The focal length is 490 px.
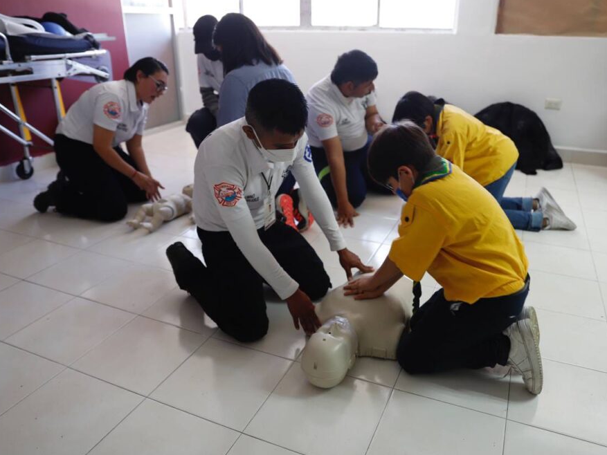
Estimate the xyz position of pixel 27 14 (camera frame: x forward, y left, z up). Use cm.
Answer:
(340, 188, 145)

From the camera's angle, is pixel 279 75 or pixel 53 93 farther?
pixel 53 93

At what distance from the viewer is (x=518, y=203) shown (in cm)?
264

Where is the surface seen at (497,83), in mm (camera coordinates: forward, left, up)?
(3855, -1557, 1159)

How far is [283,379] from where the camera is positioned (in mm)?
1531

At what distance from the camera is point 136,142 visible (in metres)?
2.97

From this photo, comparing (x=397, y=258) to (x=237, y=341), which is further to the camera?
(x=237, y=341)

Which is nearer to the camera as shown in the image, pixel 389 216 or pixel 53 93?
pixel 389 216

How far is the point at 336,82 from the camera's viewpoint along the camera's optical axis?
2.52 metres

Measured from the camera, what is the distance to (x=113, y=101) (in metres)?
2.60

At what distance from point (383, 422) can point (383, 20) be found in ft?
12.3

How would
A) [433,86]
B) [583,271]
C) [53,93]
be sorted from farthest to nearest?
1. [433,86]
2. [53,93]
3. [583,271]

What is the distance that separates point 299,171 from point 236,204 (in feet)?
1.10

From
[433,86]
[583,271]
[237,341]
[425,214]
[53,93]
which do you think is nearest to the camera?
[425,214]

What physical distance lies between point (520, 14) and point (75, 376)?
376 cm

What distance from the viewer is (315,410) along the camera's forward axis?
4.62 feet

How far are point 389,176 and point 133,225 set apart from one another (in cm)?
177

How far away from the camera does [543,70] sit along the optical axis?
369cm

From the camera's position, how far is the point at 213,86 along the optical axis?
3205 mm

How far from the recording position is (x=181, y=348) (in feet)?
5.58

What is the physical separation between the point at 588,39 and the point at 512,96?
632mm

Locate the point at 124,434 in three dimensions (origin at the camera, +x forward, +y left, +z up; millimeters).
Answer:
(1352, 489, -567)

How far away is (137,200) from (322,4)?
2.62 metres
